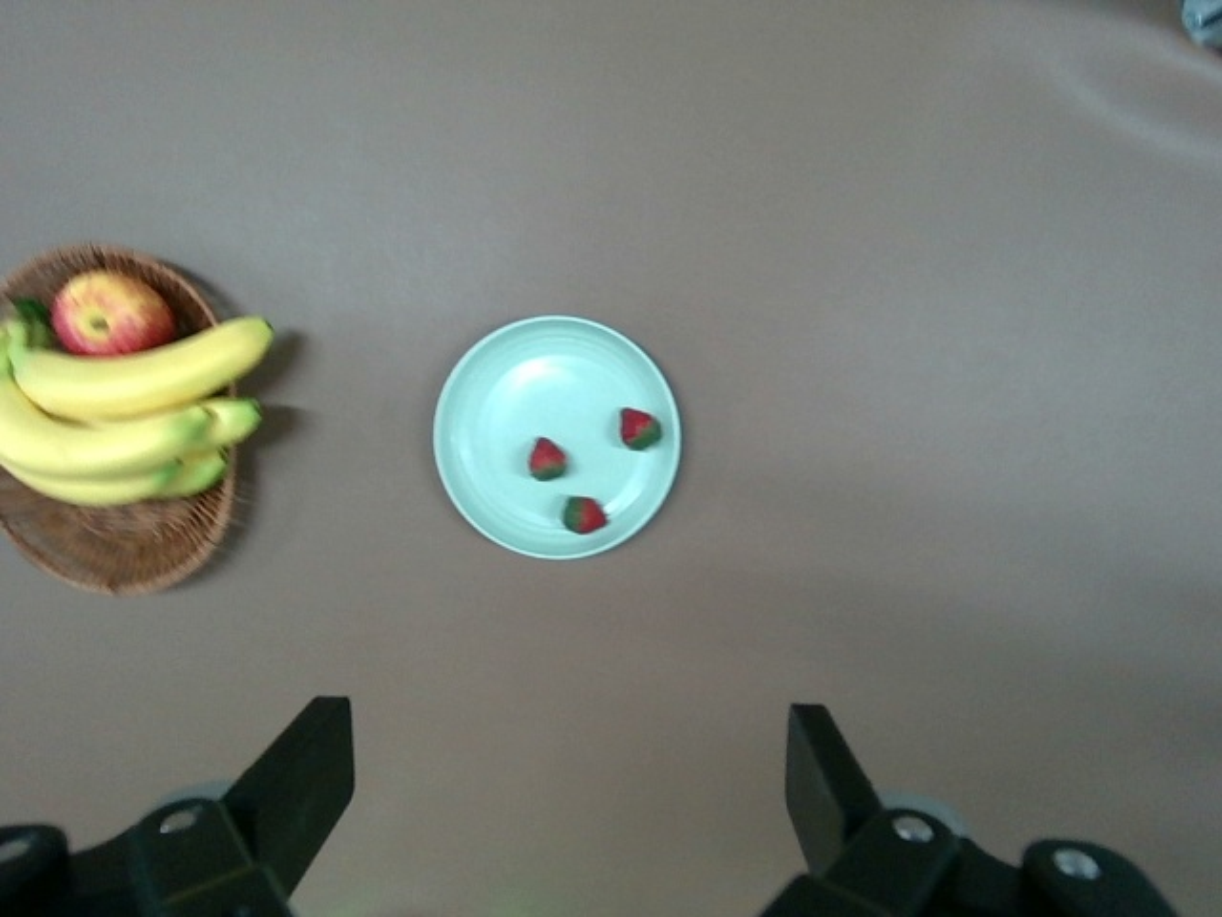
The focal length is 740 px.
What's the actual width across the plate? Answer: I'd estimate 8.0 inches.
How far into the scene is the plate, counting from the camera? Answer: Roughly 24.3 inches from the viewpoint.
